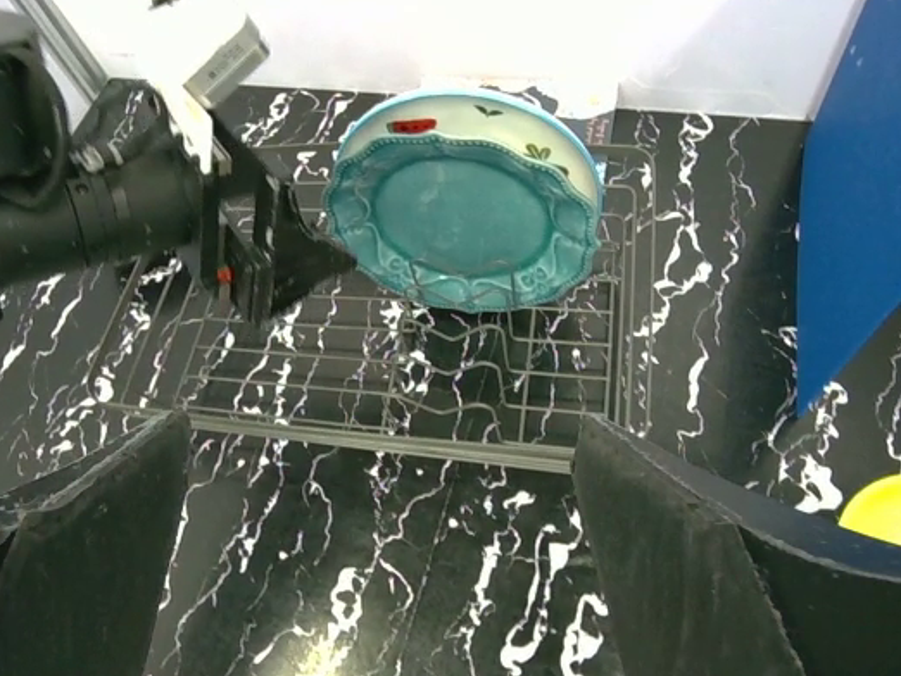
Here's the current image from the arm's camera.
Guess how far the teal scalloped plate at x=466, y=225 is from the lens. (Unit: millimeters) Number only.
515
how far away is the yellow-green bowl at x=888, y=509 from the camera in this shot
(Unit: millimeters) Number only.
418
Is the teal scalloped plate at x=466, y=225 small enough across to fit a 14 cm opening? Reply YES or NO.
NO
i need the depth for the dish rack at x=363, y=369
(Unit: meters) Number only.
0.596
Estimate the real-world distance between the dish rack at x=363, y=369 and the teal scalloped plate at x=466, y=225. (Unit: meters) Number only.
0.161
